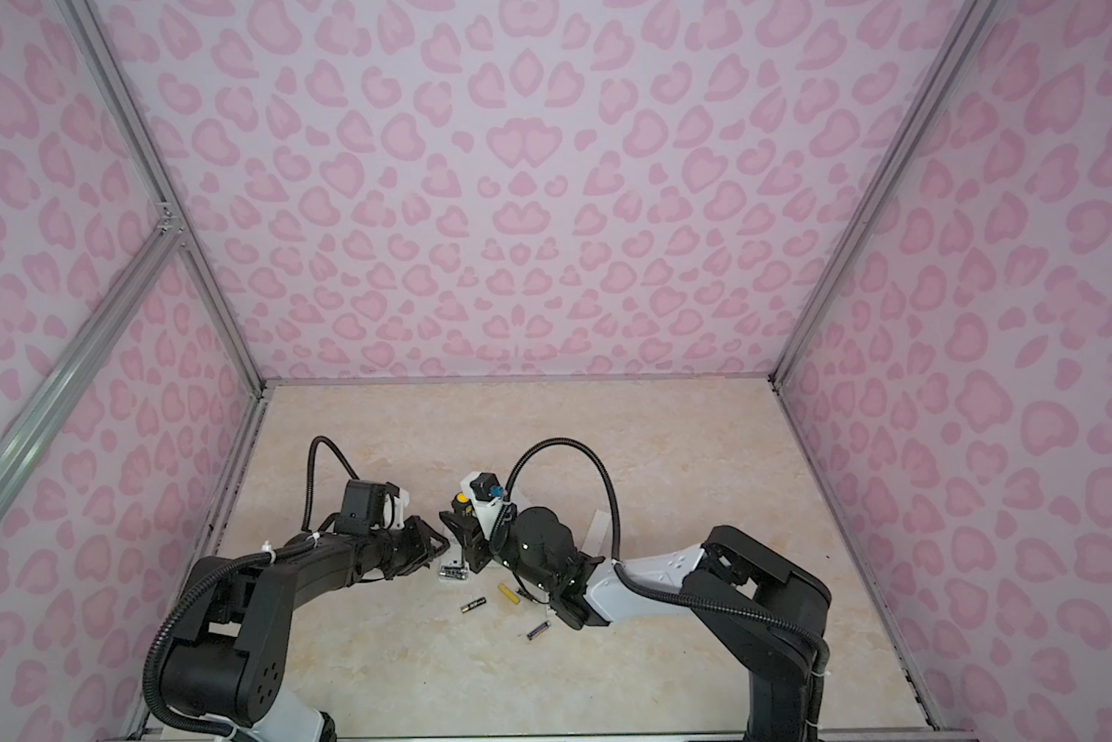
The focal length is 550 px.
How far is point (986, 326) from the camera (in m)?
0.770
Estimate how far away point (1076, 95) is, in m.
0.644
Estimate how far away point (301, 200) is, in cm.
94.3
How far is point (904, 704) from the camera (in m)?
0.814
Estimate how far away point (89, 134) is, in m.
0.767
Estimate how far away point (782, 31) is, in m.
0.778
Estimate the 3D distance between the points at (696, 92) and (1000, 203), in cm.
43.9
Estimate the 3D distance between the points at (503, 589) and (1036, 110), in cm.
97.2
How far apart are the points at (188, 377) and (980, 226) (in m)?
1.288
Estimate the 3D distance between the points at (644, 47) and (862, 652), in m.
0.975
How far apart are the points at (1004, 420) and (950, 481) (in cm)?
13.3
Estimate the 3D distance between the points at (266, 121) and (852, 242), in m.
1.021
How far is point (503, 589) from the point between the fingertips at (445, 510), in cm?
17.9
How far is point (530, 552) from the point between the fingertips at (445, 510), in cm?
20.2
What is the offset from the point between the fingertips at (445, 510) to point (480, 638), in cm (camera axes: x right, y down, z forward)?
5.4, 20.6, 1.4
